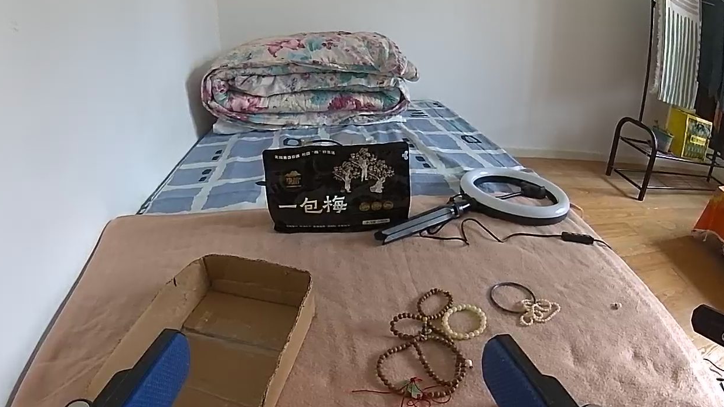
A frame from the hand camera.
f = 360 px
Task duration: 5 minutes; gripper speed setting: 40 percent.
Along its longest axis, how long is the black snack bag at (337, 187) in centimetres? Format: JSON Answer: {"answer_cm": 23.9}
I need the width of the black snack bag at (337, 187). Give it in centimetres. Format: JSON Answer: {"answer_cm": 15.2}
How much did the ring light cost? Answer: I can't tell the ring light's price from the photo.
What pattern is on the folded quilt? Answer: A floral pattern.
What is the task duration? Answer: 5 minutes.
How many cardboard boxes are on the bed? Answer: There is one cardboard box on the bed.
